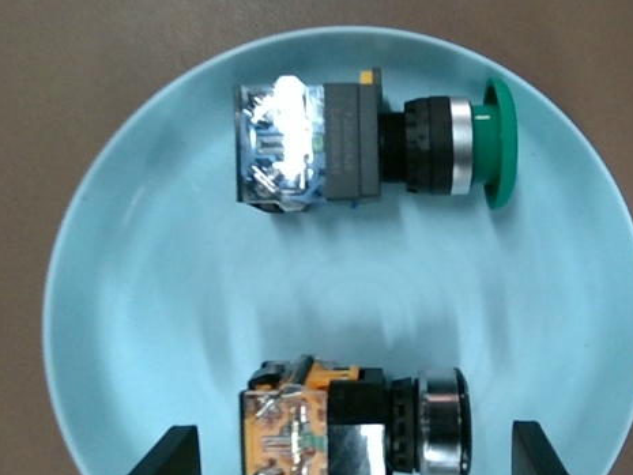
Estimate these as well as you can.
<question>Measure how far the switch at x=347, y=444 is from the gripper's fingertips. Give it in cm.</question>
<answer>1.4 centimetres</answer>
